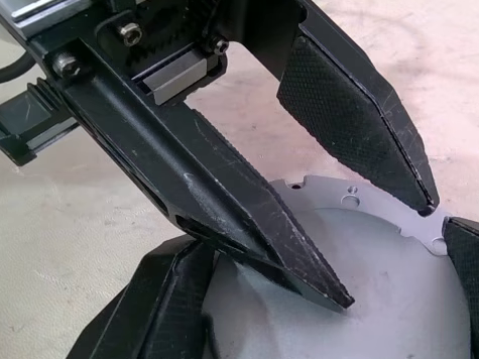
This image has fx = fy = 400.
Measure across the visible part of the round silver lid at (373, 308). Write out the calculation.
Actual size ≈ 5.8 cm
Endpoints: (211, 335), (462, 294)
Size in the image = √((462 − 211)² + (335 − 294)²) = 254 px
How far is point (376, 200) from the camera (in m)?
0.11
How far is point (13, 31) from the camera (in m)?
0.08
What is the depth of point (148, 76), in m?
0.10
